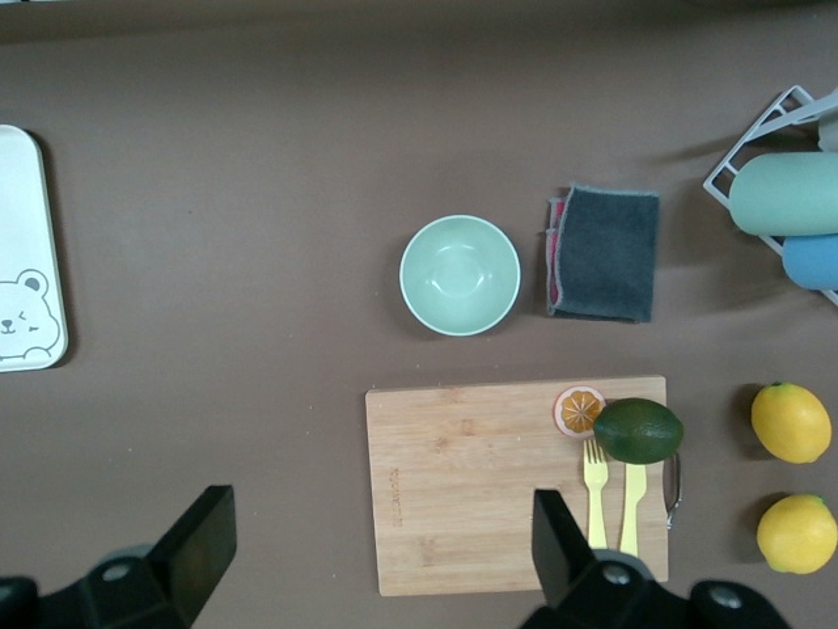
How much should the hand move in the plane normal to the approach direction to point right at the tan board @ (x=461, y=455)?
5.8 centimeters right, 13.8 centimeters down.
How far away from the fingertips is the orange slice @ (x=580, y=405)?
42.5 centimeters.
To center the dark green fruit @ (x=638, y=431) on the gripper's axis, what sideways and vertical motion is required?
22.5 centimeters right, 9.0 centimeters down.
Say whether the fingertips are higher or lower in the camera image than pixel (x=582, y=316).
Lower.
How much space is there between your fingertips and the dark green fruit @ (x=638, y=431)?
40.0 centimeters.
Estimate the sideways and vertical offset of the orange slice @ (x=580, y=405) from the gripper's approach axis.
18.5 centimeters right, 8.0 centimeters down.
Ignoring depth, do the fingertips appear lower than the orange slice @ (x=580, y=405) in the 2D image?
Yes.
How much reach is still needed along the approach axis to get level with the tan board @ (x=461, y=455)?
38.0 centimeters.
